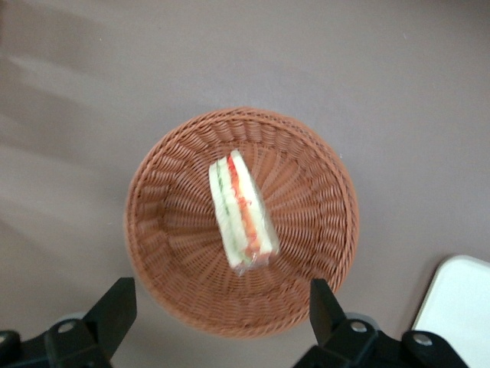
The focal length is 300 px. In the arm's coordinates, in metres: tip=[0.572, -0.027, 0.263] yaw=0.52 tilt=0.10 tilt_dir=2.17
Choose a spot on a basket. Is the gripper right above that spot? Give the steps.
Basket: at (173, 229)
Spot straight below the gripper: (235, 229)
Offset right in the image ≈ -0.092 m
Offset up in the image ≈ -0.021 m
Image right, in the arm's axes = (cos(yaw), sin(yaw)) = (cos(0.52), sin(0.52)) = (0.868, 0.497)
Image up, in the arm's axes = (-sin(yaw), cos(yaw)) = (-0.497, 0.868)
Move = offset right × image right + offset up × image up = -0.092 × (0.868, 0.497) + (-0.021) × (-0.497, 0.868) = (-0.069, -0.064) m
Target = tip + move = (0.572, -0.027) + (-0.069, -0.064) = (0.503, -0.091) m
Distance to move = √((-0.069)² + (-0.064)²) = 0.094 m
Lined up (within 0.02 m)? 0.094 ≥ 0.02, so no
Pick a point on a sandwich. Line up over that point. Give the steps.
Sandwich: at (241, 211)
Spot straight below the gripper: (235, 229)
Offset right in the image ≈ 0.006 m
Offset up in the image ≈ 0.016 m
Image right, in the arm's axes = (cos(yaw), sin(yaw)) = (cos(0.52), sin(0.52)) = (0.868, 0.497)
Image up, in the arm's axes = (-sin(yaw), cos(yaw)) = (-0.497, 0.868)
Move = offset right × image right + offset up × image up = 0.006 × (0.868, 0.497) + 0.016 × (-0.497, 0.868) = (-0.003, 0.017) m
Target = tip + move = (0.572, -0.027) + (-0.003, 0.017) = (0.569, -0.010) m
Distance to move = √((-0.003)² + 0.017²) = 0.017 m
Lined up to begin with (within 0.02 m)? 0.017 < 0.02, so yes
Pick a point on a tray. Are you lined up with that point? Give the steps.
Tray: at (460, 306)
Spot straight below the gripper: (235, 229)
Offset right in the image ≈ 0.321 m
Offset up in the image ≈ -0.141 m
Image right, in the arm's axes = (cos(yaw), sin(yaw)) = (cos(0.52), sin(0.52)) = (0.868, 0.497)
Image up, in the arm's axes = (-sin(yaw), cos(yaw)) = (-0.497, 0.868)
Move = offset right × image right + offset up × image up = 0.321 × (0.868, 0.497) + (-0.141) × (-0.497, 0.868) = (0.349, 0.037) m
Target = tip + move = (0.572, -0.027) + (0.349, 0.037) = (0.921, 0.010) m
Distance to move = √(0.349² + 0.037²) = 0.351 m
Lined up (within 0.02 m)? 0.351 ≥ 0.02, so no
